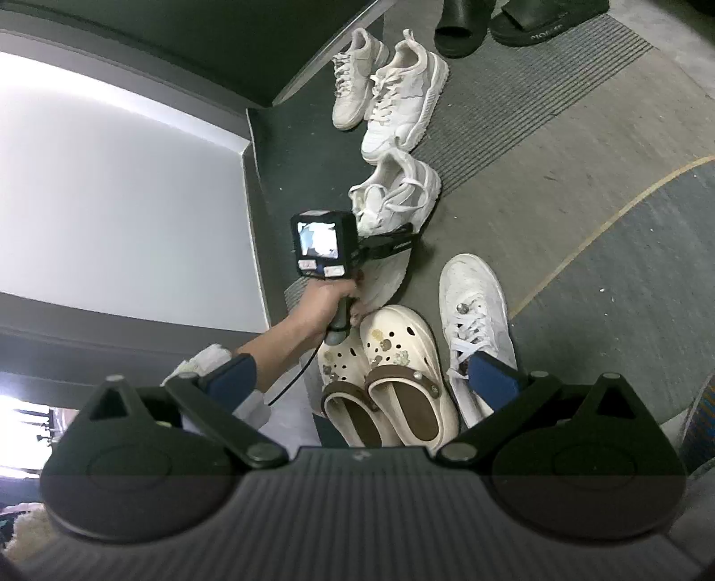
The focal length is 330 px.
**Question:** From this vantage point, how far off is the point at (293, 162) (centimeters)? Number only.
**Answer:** 88.7

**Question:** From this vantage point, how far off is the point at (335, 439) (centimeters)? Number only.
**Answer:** 62.7

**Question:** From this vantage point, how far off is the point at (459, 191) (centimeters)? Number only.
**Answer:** 54.7

